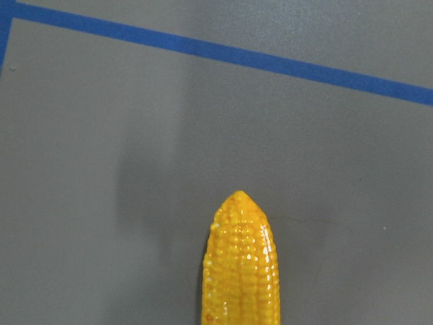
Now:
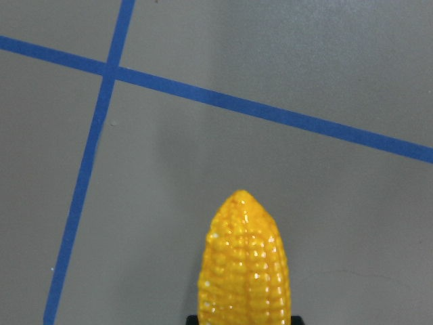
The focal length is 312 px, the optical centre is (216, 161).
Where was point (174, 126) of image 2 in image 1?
[83, 67]
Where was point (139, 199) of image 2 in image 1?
[46, 153]
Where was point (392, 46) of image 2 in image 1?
out of view
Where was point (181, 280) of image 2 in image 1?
[100, 244]
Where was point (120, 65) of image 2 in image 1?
[18, 1]
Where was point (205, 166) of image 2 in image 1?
[120, 110]
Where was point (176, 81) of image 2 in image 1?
[82, 15]
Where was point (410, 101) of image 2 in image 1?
[339, 24]
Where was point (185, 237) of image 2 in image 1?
[101, 194]
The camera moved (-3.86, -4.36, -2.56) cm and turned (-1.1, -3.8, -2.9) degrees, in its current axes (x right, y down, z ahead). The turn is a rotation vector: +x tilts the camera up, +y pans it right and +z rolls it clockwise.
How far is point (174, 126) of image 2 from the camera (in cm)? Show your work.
Match in image 1: (83, 67)
Lens distortion: small
With the camera's turn undone = (83, 67) rotated by (1.1, 3.8, 2.9) degrees = (111, 57)
Parallax in y = 57 - 126 = -69 px
Pixels from centre = 57 - 161 = -104 px
Depth = (focal length · move down - pixels from centre · move ahead) / parallax = (312 · (-4.36) - (-104) · (-2.56)) / (-69) = (-1360.32 - 266.24) / (-69) = -1626.56 / (-69) = 23.6 cm
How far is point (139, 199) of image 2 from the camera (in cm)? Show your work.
Match in image 1: (46, 153)
Lens distortion: small
With the camera's turn undone = (46, 153) rotated by (1.1, 3.8, 2.9) degrees = (73, 140)
Parallax in x = 73 - 139 = -66 px
Pixels from centre = 73 - 216 = -143 px
Depth = (focal length · move right - pixels from centre · move ahead) / parallax = (312 · (-3.86) - (-143) · (-2.56)) / (-66) = (-1204.32 - 366.08) / (-66) = -1570.4 / (-66) = 23.8 cm
